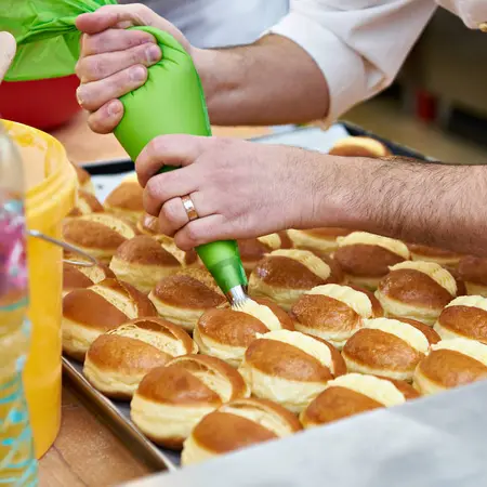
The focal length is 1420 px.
Depth of the golden brown bun @ (238,429) from the viewer? (Unit: metres) Tell me briefly. Roughly 1.063 m.
